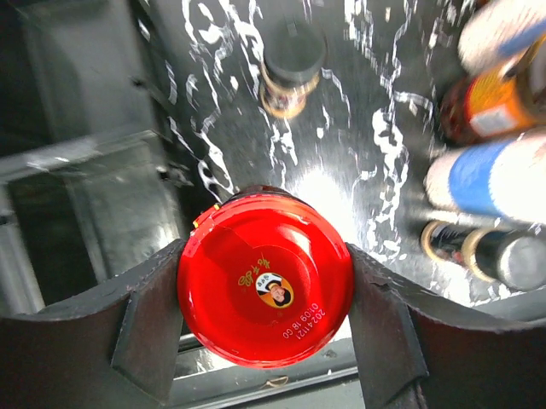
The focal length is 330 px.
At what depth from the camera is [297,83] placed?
206mm

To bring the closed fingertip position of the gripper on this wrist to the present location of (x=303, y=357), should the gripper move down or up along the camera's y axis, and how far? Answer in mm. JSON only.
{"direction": "down", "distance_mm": 36}

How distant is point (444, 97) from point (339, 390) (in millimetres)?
292

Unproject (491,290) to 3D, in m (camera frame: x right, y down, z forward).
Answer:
(0.213, 0.081, 0.322)

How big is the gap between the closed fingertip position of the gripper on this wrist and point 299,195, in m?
0.165

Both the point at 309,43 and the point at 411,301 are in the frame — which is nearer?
the point at 411,301

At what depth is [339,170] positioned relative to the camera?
0.309 metres

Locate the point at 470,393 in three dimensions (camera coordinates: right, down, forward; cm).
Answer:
(3.5, 3.3, 5.9)

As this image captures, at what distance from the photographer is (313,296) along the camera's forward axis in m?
0.119

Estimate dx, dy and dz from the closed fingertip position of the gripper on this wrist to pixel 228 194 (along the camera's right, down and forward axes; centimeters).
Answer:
(-4.0, -3.1, 15.6)

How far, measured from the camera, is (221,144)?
30.3 cm

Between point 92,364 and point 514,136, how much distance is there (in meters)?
0.291

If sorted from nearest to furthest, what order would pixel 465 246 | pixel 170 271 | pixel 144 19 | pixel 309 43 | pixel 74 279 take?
pixel 170 271, pixel 309 43, pixel 465 246, pixel 74 279, pixel 144 19

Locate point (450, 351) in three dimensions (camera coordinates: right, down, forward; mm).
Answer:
(32, 26, 60)

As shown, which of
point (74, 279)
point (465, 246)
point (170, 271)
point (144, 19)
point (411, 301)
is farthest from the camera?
point (144, 19)

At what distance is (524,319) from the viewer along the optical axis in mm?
327

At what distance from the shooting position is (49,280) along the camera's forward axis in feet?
0.792

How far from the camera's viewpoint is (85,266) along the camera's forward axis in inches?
11.41

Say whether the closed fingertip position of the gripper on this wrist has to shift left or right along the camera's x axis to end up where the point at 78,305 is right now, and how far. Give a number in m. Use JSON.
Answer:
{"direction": "left", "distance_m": 0.043}

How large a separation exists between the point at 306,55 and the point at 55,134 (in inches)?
9.13

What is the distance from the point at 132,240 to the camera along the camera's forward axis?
0.992 ft

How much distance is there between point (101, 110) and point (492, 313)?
41.8 centimetres

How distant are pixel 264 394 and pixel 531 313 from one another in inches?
10.86

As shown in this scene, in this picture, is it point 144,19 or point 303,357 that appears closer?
point 303,357

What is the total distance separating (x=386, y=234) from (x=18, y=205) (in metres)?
0.298

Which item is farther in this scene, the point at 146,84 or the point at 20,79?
the point at 20,79

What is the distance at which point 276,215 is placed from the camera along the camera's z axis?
4.49 inches
